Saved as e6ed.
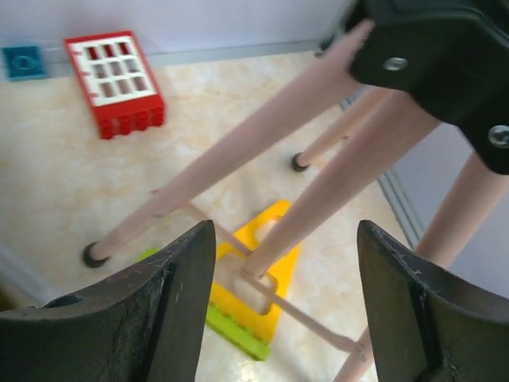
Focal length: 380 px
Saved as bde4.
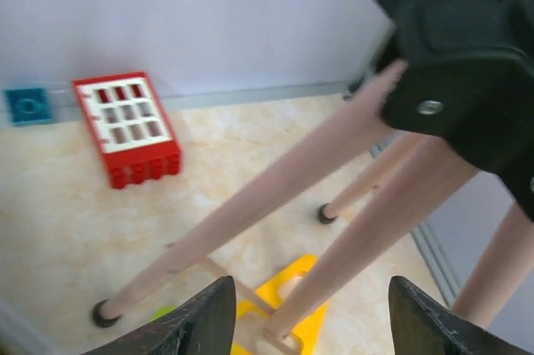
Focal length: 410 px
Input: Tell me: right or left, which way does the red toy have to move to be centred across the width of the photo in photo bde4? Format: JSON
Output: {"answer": "right"}
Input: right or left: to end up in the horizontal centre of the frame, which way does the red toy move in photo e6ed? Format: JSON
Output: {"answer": "right"}
